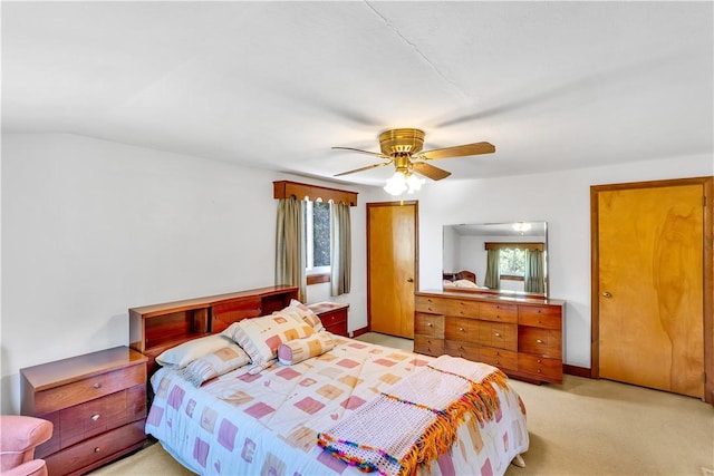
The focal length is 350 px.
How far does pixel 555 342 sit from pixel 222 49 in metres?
3.83

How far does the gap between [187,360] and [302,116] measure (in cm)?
189

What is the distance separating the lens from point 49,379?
2.12 meters

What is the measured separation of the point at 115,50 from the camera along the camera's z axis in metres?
1.31

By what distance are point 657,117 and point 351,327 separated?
13.7ft

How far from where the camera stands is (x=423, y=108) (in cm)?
197

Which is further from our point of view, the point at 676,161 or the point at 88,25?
the point at 676,161

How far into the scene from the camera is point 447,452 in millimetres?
1680

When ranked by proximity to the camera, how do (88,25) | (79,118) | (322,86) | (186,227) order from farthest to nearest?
(186,227) > (79,118) > (322,86) > (88,25)

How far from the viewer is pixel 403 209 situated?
5.16 meters

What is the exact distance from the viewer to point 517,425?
2.33 metres

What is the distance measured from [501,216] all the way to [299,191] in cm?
251

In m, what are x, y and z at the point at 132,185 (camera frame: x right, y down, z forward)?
(-1.83, -0.43, 2.84)

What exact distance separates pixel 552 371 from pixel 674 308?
1303 millimetres

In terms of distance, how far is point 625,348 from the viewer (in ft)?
11.9

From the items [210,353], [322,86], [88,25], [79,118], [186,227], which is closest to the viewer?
[88,25]

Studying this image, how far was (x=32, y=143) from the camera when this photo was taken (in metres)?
2.37

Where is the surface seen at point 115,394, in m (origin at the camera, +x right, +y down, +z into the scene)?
(-1.64, 1.06, 2.36)

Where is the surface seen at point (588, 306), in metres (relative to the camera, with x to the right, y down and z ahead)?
(2.53, 0.74, 3.80)

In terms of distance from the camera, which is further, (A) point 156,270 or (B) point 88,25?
(A) point 156,270

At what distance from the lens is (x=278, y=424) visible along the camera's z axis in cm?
187

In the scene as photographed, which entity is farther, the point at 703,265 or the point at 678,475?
the point at 703,265

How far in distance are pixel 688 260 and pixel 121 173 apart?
5136 millimetres
